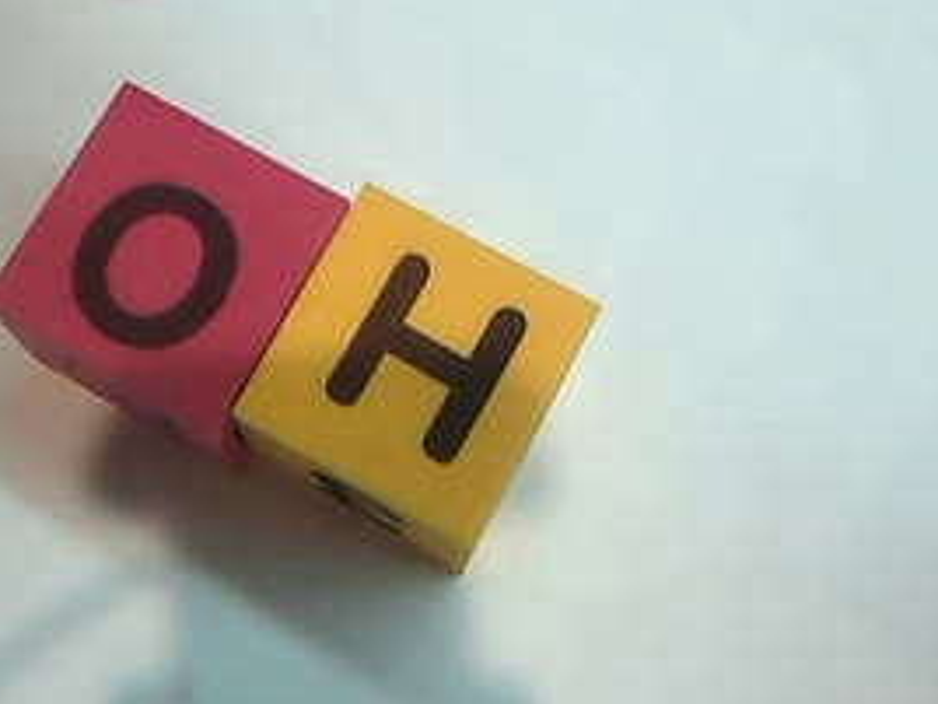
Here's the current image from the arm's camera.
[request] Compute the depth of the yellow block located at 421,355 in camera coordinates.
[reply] about 28.7 cm
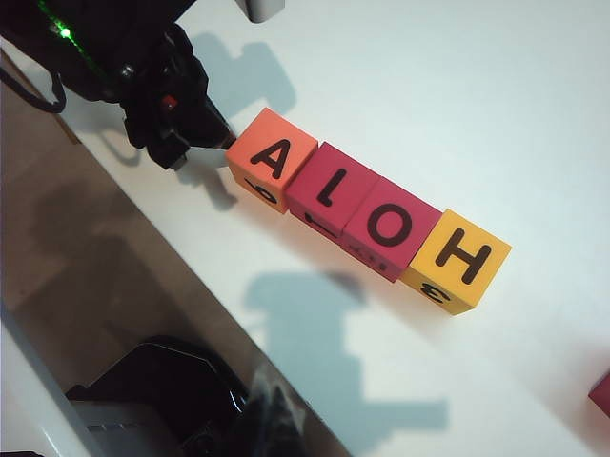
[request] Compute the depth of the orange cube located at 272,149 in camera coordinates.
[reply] about 31.7 cm
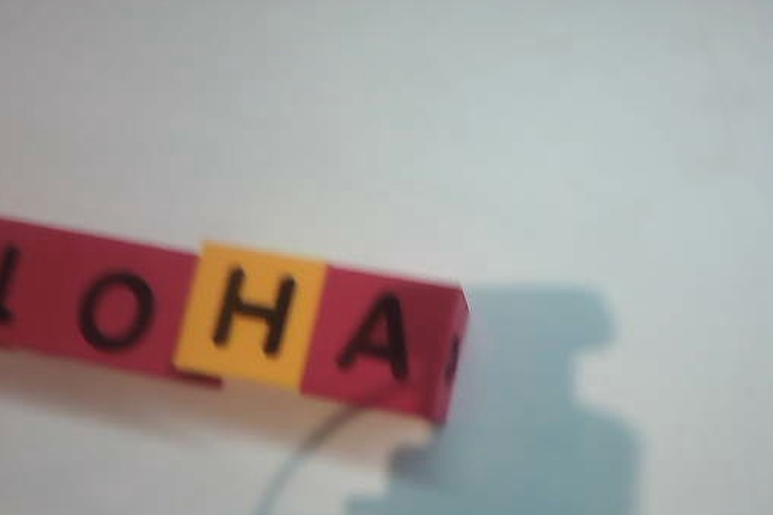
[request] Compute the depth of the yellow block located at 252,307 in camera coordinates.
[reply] about 26.0 cm
